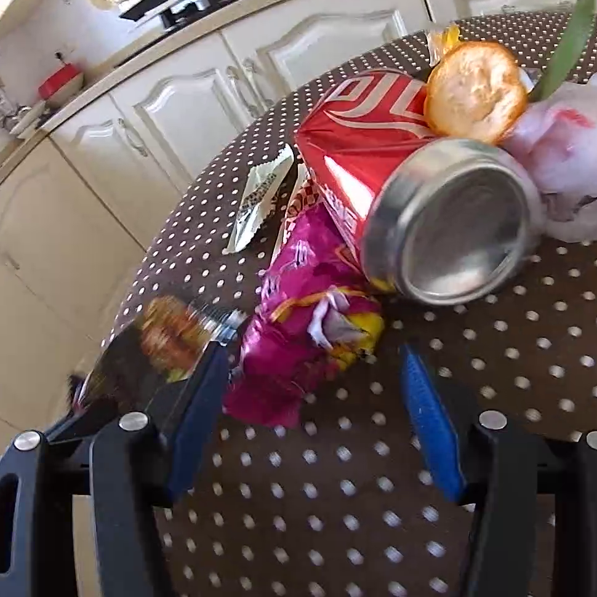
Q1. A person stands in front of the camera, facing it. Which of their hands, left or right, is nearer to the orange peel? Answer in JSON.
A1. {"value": "left"}

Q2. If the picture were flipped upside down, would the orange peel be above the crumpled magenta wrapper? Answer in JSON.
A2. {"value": "no"}

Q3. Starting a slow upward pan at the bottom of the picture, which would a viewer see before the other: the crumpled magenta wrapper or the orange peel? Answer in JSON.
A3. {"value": "the crumpled magenta wrapper"}

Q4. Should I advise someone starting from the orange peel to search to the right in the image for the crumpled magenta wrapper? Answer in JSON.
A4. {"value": "no"}

